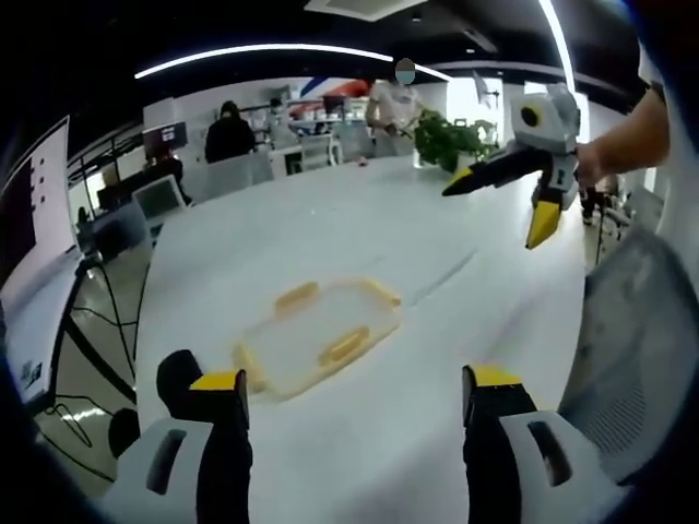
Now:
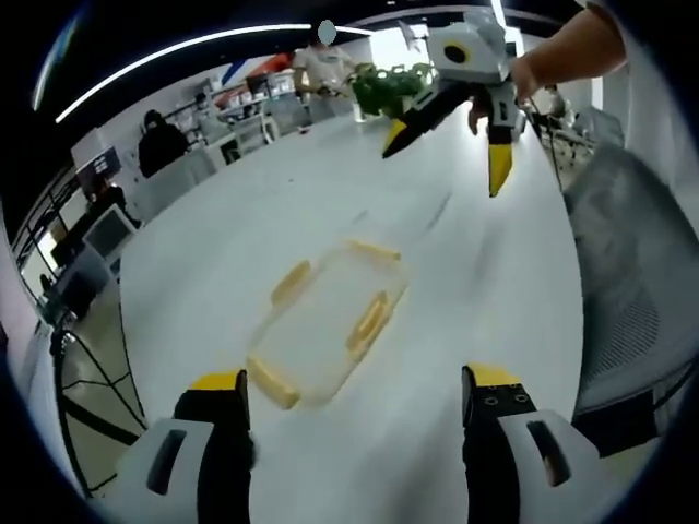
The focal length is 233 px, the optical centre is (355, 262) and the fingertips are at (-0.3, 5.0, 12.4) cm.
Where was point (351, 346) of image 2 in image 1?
[321, 362]
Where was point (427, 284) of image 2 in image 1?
[414, 332]
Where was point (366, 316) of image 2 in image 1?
[341, 342]
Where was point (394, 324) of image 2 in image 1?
[369, 357]
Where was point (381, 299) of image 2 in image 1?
[362, 333]
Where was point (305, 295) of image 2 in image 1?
[305, 312]
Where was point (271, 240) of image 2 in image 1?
[296, 257]
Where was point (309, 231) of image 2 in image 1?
[331, 259]
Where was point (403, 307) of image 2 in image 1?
[385, 345]
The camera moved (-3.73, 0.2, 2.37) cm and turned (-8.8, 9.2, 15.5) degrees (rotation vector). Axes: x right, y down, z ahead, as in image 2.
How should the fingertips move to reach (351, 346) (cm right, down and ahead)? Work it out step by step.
Same point in image 1: (321, 362)
Lens distortion: small
Corrected for the turn = (321, 362) rotated by (8.8, -9.2, -15.5) degrees = (308, 334)
Parallax in x = 308 - 351 = -43 px
Pixels from centre = 308 - 355 = -47 px
Depth = (focal length · move right - pixels from centre · move ahead) / parallax = (233 · (-3.73) - (-47) · 2.37) / (-43) = (-869.09 - (-111.39)) / (-43) = -757.7 / (-43) = 17.6 cm
Right of the camera ≈ -0.3 cm
Down from the camera ≈ 6.7 cm
From the fingertips = (right, down, depth) - fingertips = (-0.3, 6.7, 17.6) - (-0.3, 5.0, 12.4) = (0.0, 1.7, 5.2) cm
If I closed now, would that point be between the fingertips? no
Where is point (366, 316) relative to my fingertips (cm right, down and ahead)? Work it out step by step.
Same point in image 1: (341, 342)
Lens distortion: small
Corrected for the turn = (341, 342) rotated by (8.8, -9.2, -15.5) degrees = (321, 311)
Parallax in x = 321 - 366 = -45 px
Pixels from centre = 321 - 355 = -34 px
Depth = (focal length · move right - pixels from centre · move ahead) / parallax = (233 · (-3.73) - (-34) · 2.37) / (-45) = (-869.09 - (-80.58)) / (-45) = -788.51 / (-45) = 17.5 cm
Right of the camera = (x - centre x) · depth / focal length = (366 - 355) · 17.5 / 233 = 0.8 cm
Down from the camera = (y - centre y) · depth / focal length = (316 - 262) · 17.5 / 233 = 4.1 cm
From the fingertips = (right, down, depth) - fingertips = (0.8, 4.1, 17.5) - (-0.3, 5.0, 12.4) = (1.1, -0.9, 5.1) cm
If I closed now, would that point be between the fingertips? no
